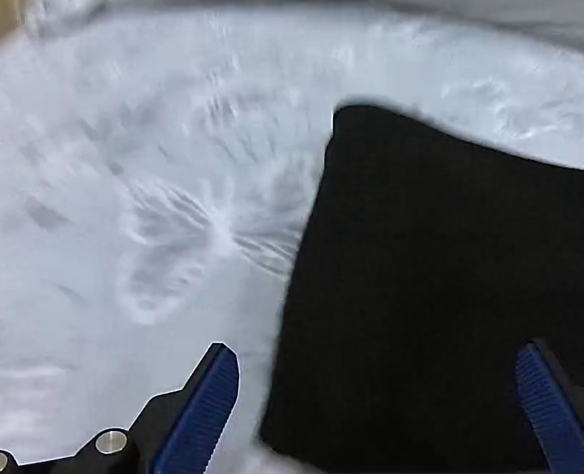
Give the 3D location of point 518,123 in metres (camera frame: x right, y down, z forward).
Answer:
(0.221, -0.114, 0.396)

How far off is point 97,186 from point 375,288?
241 mm

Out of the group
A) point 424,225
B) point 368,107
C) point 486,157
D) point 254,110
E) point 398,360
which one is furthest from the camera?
point 254,110

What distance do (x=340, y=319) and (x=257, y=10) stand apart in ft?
1.972

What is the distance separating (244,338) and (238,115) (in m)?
0.232

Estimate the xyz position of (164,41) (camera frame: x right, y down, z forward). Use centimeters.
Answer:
(-18.1, -25.8, 55.0)

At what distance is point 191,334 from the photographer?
238 millimetres

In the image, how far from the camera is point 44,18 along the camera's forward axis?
59.3 cm

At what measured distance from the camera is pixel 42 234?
0.963 ft

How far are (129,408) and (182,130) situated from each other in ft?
0.824

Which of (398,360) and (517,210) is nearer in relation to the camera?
(398,360)

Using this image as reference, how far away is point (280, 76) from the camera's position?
18.17 inches

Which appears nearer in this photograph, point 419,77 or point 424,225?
point 424,225

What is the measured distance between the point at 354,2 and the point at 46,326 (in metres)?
0.655

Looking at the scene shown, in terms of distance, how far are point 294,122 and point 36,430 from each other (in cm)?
31.2

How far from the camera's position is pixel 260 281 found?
0.863 feet

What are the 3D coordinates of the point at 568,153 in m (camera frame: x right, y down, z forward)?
(0.254, -0.079, 0.358)

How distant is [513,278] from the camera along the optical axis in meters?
0.199

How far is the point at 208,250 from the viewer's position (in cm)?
28.1

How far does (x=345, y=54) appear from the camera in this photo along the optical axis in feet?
1.674

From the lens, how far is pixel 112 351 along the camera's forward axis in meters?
0.229

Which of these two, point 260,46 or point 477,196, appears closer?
point 477,196

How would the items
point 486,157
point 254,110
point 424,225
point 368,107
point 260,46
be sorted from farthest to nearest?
point 260,46 → point 254,110 → point 368,107 → point 486,157 → point 424,225
